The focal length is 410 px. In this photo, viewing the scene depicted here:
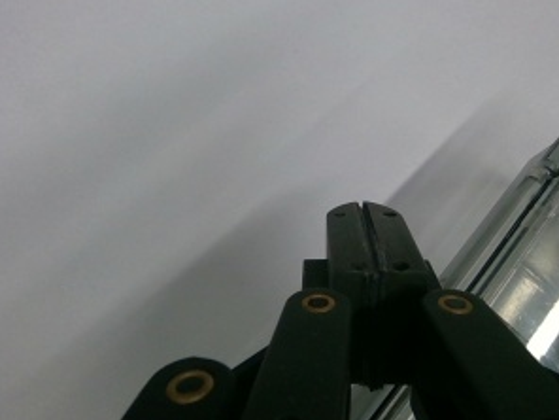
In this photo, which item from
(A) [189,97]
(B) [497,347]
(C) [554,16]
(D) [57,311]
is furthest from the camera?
(C) [554,16]

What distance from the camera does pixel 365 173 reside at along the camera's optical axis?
0.495 ft

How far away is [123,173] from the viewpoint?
0.147m

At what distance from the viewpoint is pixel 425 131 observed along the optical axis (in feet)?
0.516

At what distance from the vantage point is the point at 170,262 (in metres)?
0.139

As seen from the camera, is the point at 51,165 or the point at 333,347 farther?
the point at 51,165

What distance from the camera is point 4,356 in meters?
0.129

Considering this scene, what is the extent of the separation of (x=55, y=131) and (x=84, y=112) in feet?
0.037

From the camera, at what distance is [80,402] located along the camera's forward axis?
0.126 meters

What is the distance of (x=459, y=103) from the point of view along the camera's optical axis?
162 mm

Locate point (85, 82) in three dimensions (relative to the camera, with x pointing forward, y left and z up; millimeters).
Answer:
(155, 69, 46)

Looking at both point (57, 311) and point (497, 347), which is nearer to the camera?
point (497, 347)

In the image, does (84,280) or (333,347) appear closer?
(333,347)

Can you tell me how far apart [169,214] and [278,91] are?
0.202 feet

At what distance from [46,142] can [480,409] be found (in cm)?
15.1

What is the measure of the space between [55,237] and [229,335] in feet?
0.210

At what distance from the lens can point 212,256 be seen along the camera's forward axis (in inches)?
5.50

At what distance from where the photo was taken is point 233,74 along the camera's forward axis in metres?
0.160

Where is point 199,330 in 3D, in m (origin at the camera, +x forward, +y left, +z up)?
(0.133, 0.025, -0.038)

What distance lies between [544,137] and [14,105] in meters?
0.202

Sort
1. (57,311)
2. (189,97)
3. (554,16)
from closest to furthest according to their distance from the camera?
(57,311) → (189,97) → (554,16)

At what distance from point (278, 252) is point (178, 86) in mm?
73

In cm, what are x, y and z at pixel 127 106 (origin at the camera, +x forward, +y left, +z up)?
(15.4, 5.4, 3.7)
